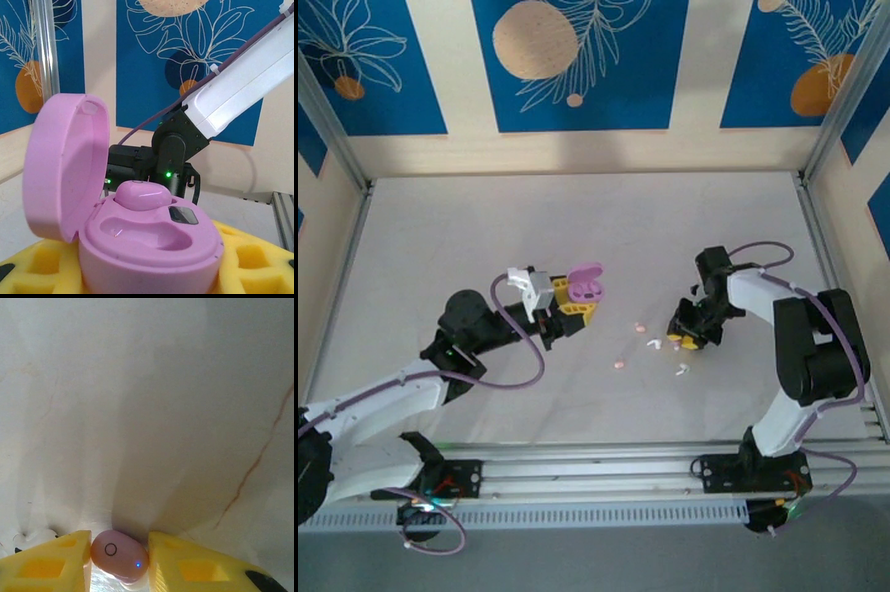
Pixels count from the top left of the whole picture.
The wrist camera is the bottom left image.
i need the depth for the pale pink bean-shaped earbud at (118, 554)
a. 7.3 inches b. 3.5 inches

b

